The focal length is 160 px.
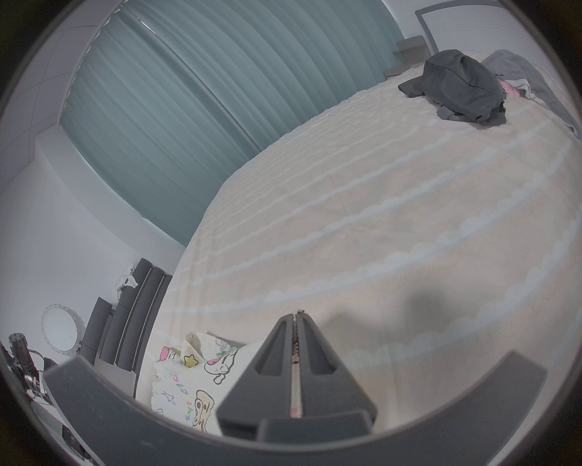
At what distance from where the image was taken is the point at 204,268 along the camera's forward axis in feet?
1.228

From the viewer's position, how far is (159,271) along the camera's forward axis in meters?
1.526

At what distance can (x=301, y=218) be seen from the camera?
0.264 metres

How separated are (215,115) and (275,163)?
3.152ft

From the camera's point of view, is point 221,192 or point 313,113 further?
point 313,113

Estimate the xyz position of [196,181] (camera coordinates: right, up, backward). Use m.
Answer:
(-0.968, 0.524, -1.418)

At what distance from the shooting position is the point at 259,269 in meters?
0.245

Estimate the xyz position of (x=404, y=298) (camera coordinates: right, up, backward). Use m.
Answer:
(0.096, -0.056, -0.109)

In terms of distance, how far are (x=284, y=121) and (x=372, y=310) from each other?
4.573 ft

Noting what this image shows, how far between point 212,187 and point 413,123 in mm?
1660

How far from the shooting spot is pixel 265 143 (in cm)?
121.8

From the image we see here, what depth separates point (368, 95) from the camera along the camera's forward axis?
57.6 cm

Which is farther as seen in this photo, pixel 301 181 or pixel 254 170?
pixel 254 170

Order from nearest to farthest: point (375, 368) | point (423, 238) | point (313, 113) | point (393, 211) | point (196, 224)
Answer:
point (375, 368) < point (423, 238) < point (393, 211) < point (313, 113) < point (196, 224)

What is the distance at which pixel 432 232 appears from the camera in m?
0.124

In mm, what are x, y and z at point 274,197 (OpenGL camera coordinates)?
(-40, 87, -384)

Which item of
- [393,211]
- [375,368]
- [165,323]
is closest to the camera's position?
[375,368]

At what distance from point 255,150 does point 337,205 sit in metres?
1.274

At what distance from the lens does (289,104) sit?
40.24 inches

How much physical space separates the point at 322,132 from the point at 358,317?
618 millimetres

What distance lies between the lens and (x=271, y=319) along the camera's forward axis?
0.172 m

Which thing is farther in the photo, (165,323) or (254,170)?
(254,170)

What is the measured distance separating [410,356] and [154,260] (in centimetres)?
228.4
